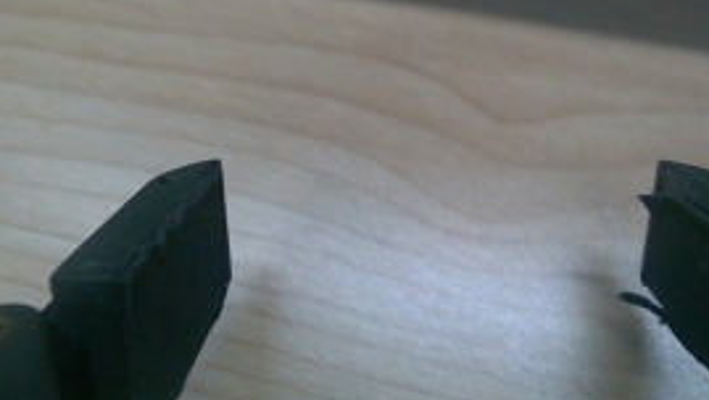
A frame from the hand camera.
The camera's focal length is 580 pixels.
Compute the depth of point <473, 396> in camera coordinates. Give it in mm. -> 102 mm.
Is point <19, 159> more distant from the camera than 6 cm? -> Yes.
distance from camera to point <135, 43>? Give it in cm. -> 14.5 cm.
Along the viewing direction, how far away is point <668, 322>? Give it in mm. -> 85 mm.
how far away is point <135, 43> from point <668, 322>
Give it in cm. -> 13.2 cm.
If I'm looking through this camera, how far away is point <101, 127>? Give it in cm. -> 13.4 cm.
